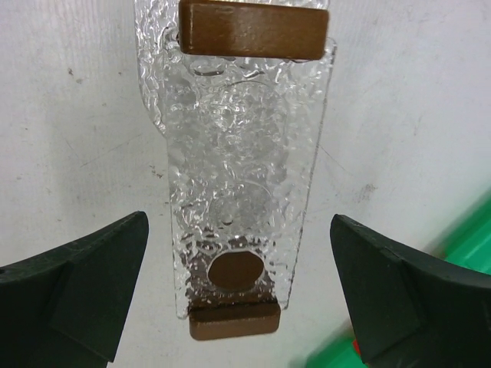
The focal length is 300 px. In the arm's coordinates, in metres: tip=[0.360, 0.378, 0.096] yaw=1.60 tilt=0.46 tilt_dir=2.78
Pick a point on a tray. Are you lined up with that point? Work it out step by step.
Tray: pixel (238, 153)
Going straight down, the gripper lands at: (218, 160)
Offset right in the image ≈ 0.002 m
Offset up in the image ≈ 0.032 m
Image right, in the arm's axes = (cos(yaw), sin(yaw)) = (cos(1.60), sin(1.60)) = (-0.029, 1.000)
Image up, in the arm's axes = (-sin(yaw), cos(yaw)) = (-1.000, -0.029)
Move = offset right * image right + offset up * image up = 0.002 * (-0.029, 1.000) + 0.032 * (-1.000, -0.029) = (-0.032, 0.001) m
New position = tip + move = (0.360, 0.378) + (-0.032, 0.001) = (0.328, 0.379) m
Length of the move = sqrt((-0.032)^2 + 0.001^2) = 0.032 m
Lined up (within 0.02 m)? 0.032 >= 0.02, so no
